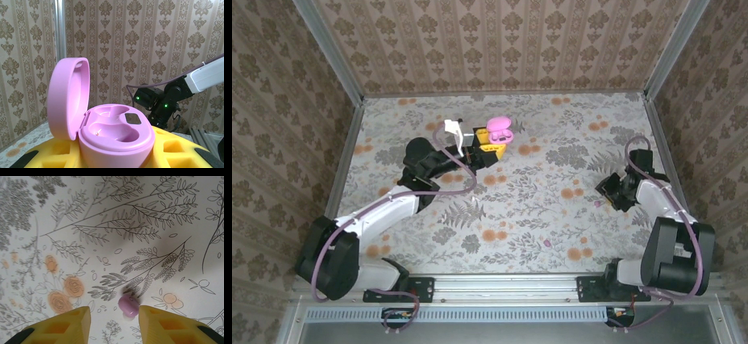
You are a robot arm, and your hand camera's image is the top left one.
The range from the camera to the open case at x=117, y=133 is 77 mm.
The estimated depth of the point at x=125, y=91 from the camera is 742 mm.
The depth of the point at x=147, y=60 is 669 mm.
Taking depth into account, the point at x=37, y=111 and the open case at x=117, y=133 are 730 mm apart.
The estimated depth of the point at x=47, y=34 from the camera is 687 mm.
